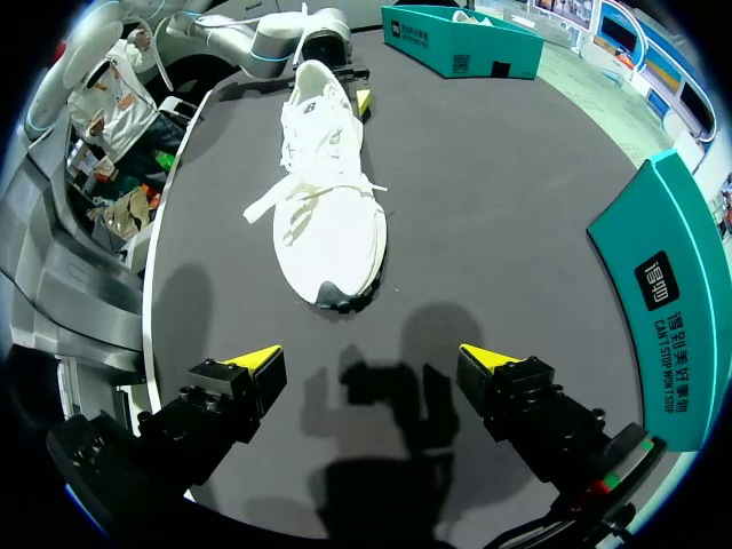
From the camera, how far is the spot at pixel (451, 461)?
Around 6in
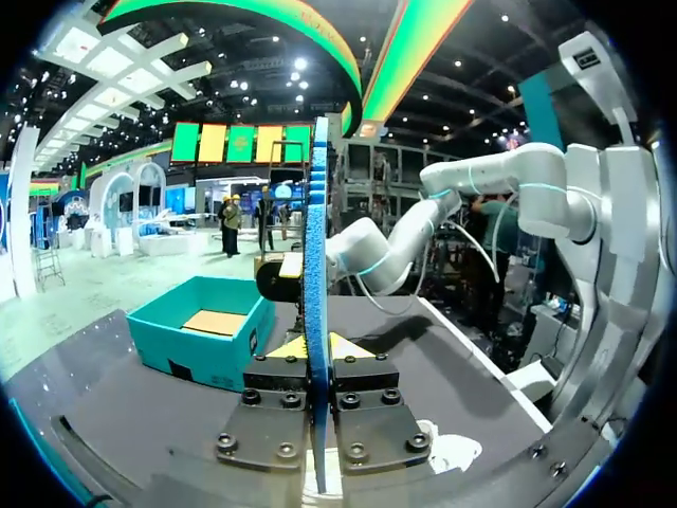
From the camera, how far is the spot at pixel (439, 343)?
Around 24in
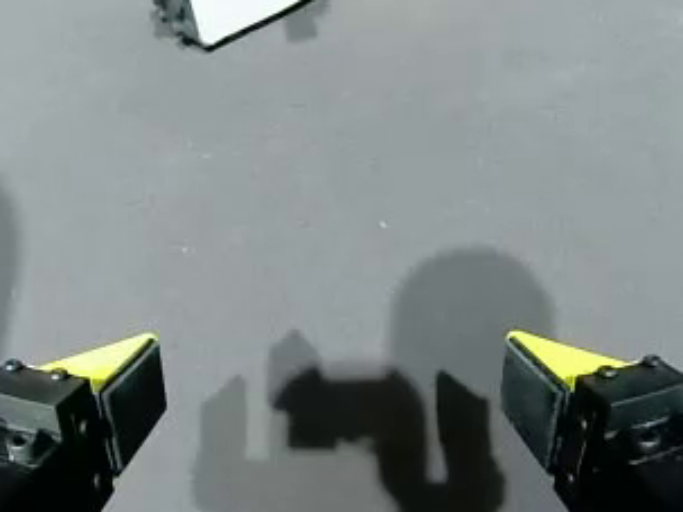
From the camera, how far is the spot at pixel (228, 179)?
Around 9in
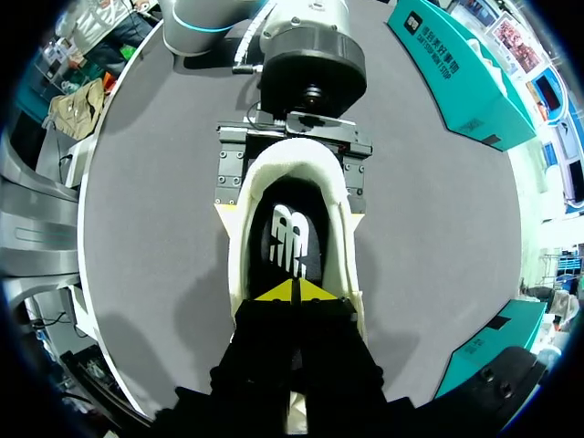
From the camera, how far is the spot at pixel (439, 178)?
Around 9in
